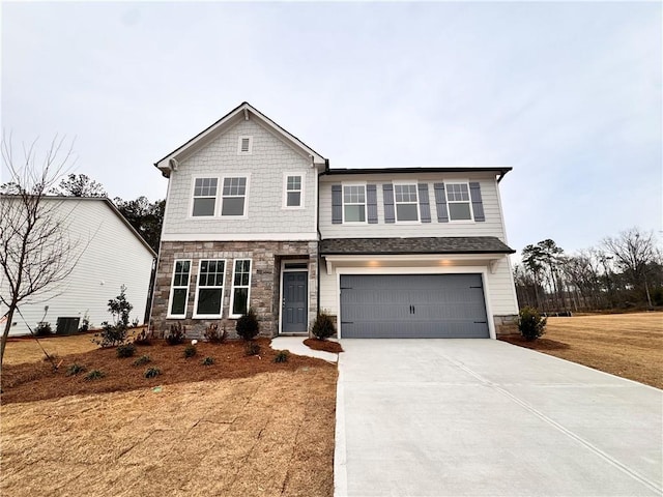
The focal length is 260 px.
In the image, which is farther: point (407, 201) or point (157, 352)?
point (407, 201)

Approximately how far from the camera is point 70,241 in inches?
532

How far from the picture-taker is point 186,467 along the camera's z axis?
2.55 metres

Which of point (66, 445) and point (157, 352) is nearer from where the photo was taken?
point (66, 445)

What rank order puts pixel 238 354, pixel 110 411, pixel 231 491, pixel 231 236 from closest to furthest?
1. pixel 231 491
2. pixel 110 411
3. pixel 238 354
4. pixel 231 236

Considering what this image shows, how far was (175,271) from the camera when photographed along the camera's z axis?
969 cm

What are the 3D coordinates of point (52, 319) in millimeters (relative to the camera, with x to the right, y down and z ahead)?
(-13868, 3525, 12883)

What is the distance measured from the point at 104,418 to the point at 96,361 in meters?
3.98

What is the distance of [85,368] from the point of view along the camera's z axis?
237 inches

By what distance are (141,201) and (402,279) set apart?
96.7 feet

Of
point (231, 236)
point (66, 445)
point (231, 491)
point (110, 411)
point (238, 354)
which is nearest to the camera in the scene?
point (231, 491)

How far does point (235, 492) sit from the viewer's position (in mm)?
2195

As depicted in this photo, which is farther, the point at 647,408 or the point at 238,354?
the point at 238,354

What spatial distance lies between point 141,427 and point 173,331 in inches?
230

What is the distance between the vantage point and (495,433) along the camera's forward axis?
3.20m

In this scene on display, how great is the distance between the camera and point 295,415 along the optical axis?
3676mm

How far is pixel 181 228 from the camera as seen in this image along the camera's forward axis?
10.0 metres

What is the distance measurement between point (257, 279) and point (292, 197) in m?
3.45

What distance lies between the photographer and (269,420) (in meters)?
3.52

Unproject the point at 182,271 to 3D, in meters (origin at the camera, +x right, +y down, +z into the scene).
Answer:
(-5.57, 0.87, 9.71)

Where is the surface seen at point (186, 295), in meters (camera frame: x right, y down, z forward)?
(-5.29, 1.73, 9.49)

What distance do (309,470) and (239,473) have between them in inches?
25.7

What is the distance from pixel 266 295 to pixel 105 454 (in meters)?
6.51
